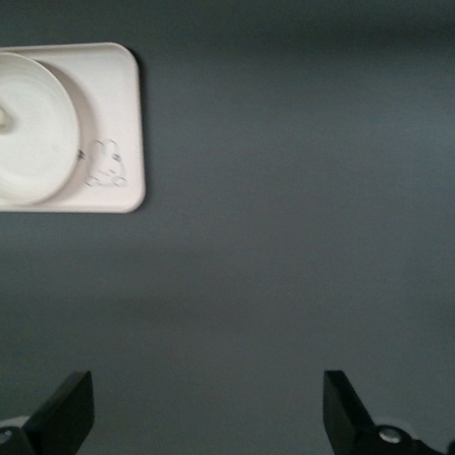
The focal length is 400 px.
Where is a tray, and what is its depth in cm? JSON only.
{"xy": [98, 73], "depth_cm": 51.8}
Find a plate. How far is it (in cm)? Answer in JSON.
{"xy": [21, 162], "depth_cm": 55.8}
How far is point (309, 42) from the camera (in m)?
0.48
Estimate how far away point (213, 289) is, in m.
0.57
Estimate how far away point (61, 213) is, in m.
0.57
